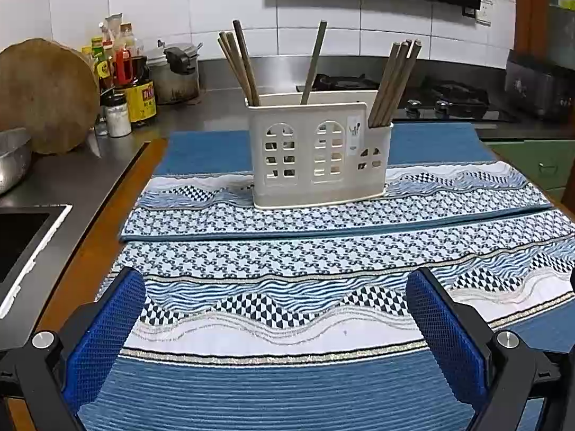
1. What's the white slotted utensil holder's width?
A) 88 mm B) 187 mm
B
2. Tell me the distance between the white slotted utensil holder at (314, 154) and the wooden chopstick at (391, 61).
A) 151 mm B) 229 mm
A
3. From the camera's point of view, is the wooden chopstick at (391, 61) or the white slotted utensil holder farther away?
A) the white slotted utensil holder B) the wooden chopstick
A
